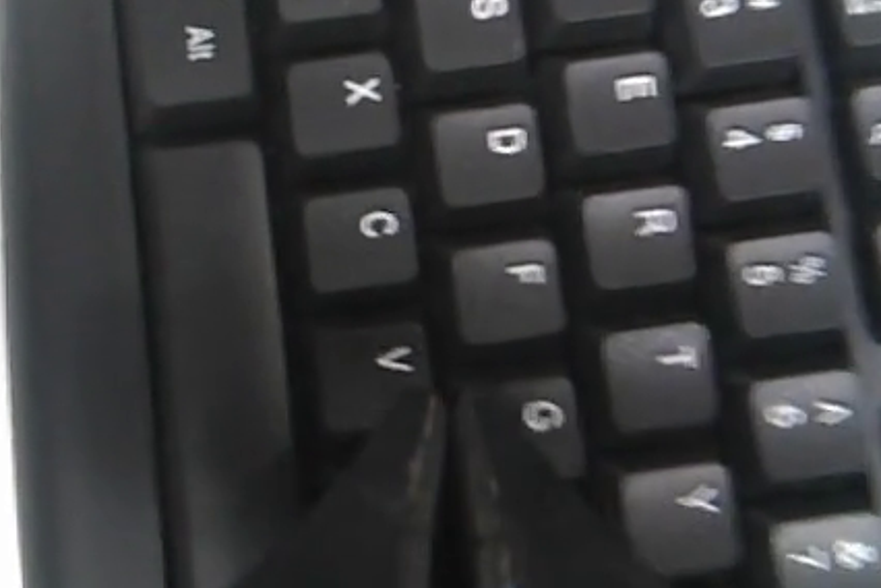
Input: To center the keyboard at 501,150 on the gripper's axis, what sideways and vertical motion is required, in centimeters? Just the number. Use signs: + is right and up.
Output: [+0.8, +3.5]
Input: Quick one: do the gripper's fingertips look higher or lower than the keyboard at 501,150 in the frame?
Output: lower
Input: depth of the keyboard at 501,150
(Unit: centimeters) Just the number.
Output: 13.9
